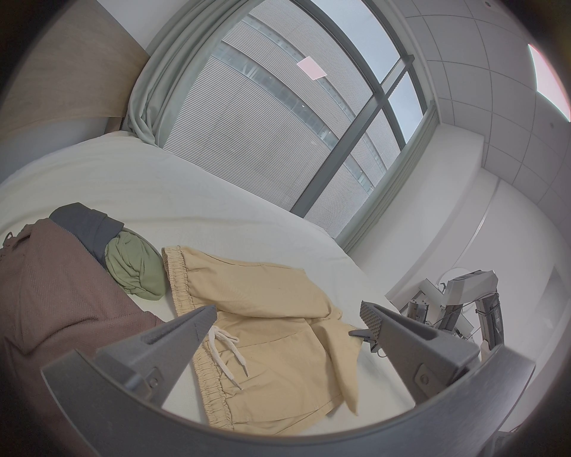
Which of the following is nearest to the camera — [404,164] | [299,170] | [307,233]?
[307,233]

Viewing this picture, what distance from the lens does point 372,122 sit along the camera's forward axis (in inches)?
51.24

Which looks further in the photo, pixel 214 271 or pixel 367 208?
pixel 367 208

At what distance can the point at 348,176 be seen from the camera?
154.8cm

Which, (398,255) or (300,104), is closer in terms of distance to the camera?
(300,104)

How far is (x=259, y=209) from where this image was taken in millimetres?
923

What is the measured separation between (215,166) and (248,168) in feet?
0.867

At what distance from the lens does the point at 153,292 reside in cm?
18.8

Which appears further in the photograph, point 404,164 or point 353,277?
point 404,164

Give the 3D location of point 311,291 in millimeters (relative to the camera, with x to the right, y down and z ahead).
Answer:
(84, 196, 466)

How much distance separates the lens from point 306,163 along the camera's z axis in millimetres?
1378

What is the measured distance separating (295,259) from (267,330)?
38.8 centimetres

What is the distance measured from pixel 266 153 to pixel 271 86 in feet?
1.701

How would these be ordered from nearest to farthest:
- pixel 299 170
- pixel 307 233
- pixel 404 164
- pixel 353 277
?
pixel 353 277
pixel 307 233
pixel 299 170
pixel 404 164

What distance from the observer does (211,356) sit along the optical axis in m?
0.170

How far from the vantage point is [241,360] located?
181 mm

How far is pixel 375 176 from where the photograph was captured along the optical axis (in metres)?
1.730

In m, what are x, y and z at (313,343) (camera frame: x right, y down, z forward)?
(0.060, 0.238, 0.273)

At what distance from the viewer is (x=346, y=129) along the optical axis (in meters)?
1.332

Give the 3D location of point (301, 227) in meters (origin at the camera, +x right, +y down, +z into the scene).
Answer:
(0.127, -0.013, 1.183)

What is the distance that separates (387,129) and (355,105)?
57.0 cm

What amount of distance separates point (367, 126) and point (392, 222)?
1.263 metres

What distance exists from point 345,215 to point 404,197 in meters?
0.929
